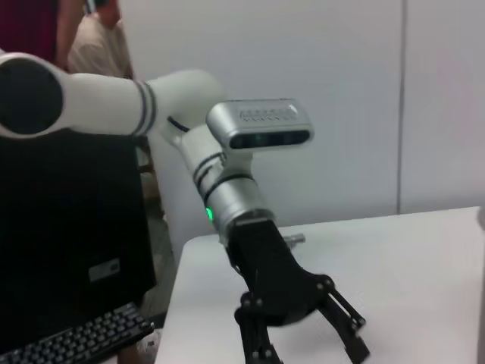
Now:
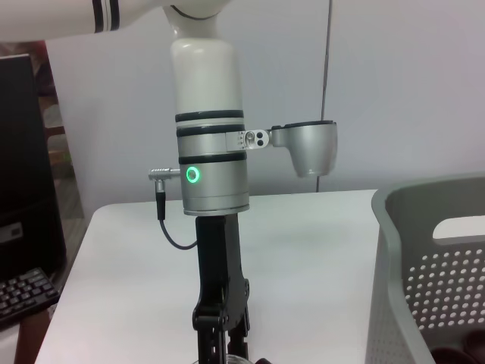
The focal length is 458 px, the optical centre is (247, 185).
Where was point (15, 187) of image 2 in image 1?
[114, 226]
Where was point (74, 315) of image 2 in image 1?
[179, 343]
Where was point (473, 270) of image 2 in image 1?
out of view
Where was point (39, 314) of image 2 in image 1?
[134, 346]
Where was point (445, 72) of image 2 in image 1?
out of view
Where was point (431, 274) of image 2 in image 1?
out of view
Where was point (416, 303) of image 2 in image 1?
out of view
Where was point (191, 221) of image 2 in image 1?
hidden
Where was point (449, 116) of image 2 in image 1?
out of view
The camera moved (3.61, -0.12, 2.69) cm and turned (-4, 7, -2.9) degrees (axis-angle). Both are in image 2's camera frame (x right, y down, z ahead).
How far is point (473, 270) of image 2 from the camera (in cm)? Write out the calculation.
In image 1: out of view, so can't triangulate
Depth by eye ≈ 41.5 cm
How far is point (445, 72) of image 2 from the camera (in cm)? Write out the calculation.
In image 1: out of view, so can't triangulate
Depth by eye ≈ 69.1 cm
